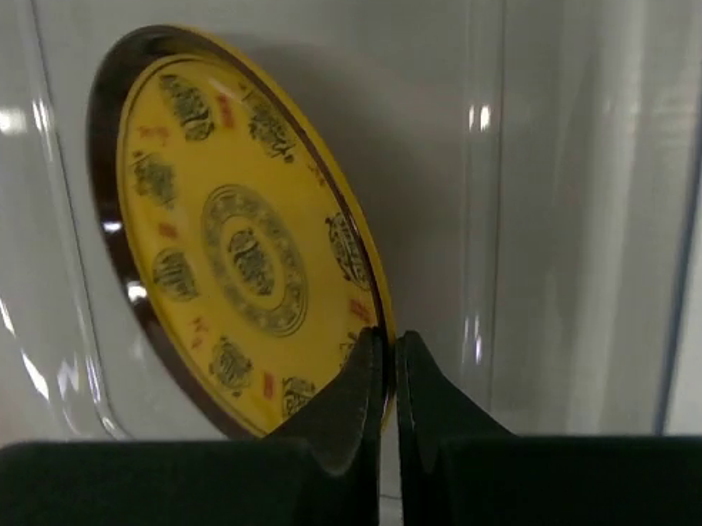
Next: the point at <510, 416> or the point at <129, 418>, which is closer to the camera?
The point at <510, 416>.
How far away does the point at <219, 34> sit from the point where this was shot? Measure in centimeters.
Around 20.5 centimetres.
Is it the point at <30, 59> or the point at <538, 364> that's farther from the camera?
The point at <30, 59>.
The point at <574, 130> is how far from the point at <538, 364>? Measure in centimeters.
Around 8.1 centimetres.
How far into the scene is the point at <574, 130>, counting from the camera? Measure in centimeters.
Around 16.8 centimetres.
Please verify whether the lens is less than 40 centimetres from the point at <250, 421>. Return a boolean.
True
